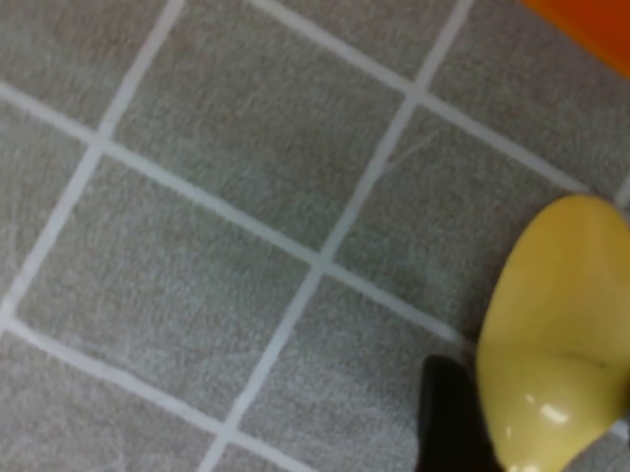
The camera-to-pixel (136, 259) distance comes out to 116mm.
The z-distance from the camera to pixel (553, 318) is 107mm.
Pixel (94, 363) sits 116mm from the camera.
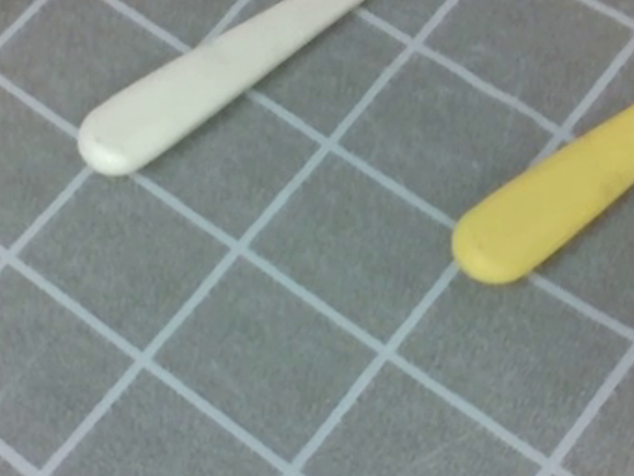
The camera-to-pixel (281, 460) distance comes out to 271mm.
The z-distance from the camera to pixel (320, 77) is 316mm.
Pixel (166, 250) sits 296mm from the camera.
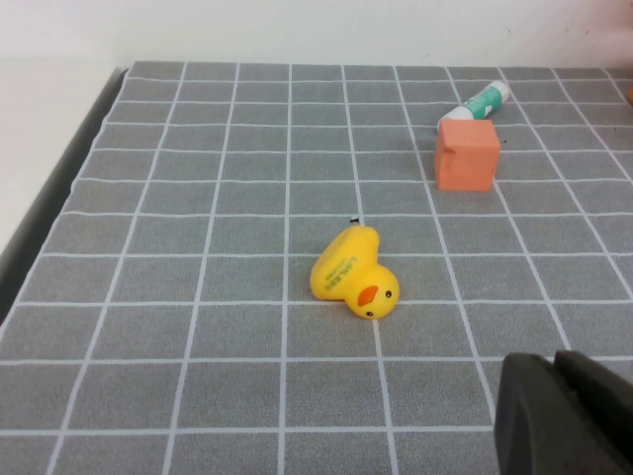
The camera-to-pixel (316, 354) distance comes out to 306mm.
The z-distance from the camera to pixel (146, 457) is 263mm.
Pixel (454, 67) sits 573mm from the camera.
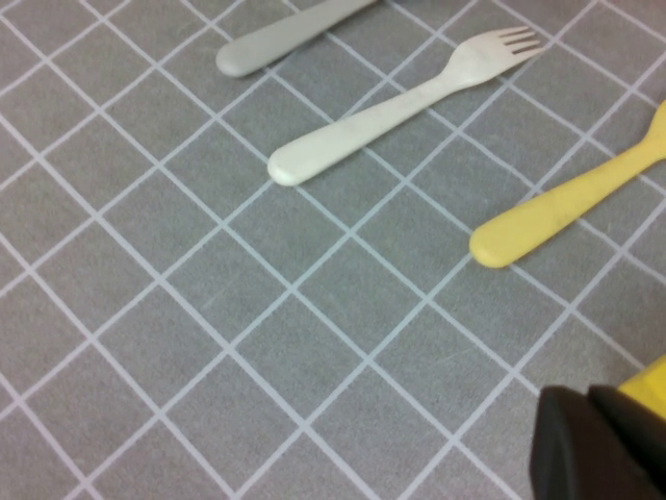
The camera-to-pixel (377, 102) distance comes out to 326mm.
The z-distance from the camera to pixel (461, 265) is 290mm.
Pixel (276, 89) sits 332mm from the camera.
